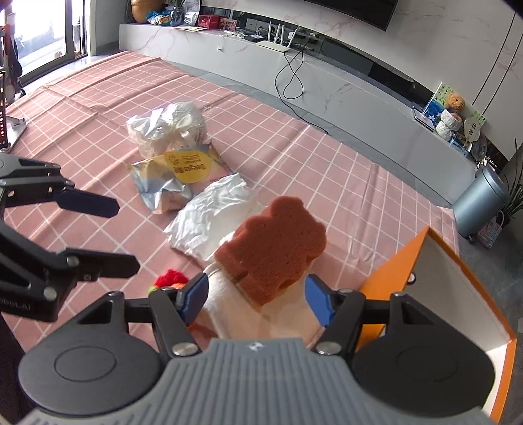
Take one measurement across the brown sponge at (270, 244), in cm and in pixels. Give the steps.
Physical size ~ 7.2 cm
Endpoints: (248, 218), (299, 277)
Apparent size = sqrt((299 - 248)**2 + (277 - 218)**2) = 78 px
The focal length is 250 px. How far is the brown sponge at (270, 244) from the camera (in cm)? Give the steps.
Depth = focal length * physical size / apparent size = 250 * 7.2 / 78 = 23.1 cm
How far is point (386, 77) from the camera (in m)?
1.21
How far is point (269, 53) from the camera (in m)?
1.25
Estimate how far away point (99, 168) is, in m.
0.30
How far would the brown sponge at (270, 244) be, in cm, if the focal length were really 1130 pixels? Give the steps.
Depth = focal length * physical size / apparent size = 1130 * 7.2 / 78 = 104.3 cm
